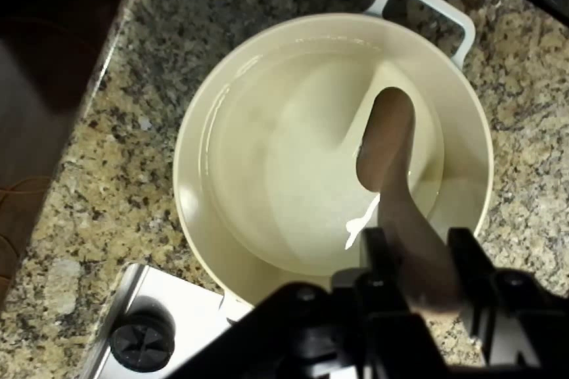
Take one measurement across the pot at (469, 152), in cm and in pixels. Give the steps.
Real size ≈ 23.6 cm
Edges: (174, 194), (477, 96)
Size in the image = sqrt((477 - 174)^2 + (194 - 96)^2) = 318 px
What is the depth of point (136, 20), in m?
0.42
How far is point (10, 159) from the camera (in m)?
1.26
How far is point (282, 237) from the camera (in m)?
0.48
